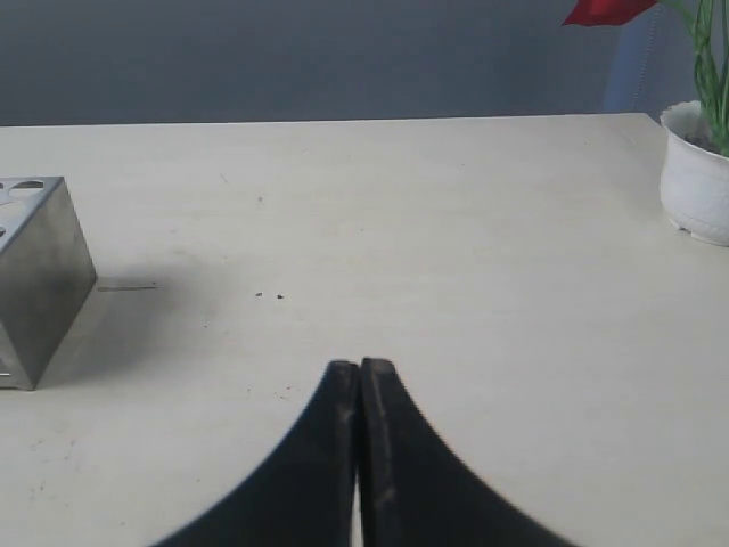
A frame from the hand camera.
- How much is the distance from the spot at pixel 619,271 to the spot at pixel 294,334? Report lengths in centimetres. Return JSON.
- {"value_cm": 25.4}
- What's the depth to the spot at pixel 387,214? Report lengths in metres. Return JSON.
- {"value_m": 0.504}
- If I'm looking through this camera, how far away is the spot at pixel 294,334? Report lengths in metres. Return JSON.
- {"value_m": 0.380}
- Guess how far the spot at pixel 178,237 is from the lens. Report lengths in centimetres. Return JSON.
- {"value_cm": 47.3}
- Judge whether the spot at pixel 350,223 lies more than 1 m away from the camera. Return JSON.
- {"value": false}
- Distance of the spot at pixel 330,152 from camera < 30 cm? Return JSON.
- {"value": false}
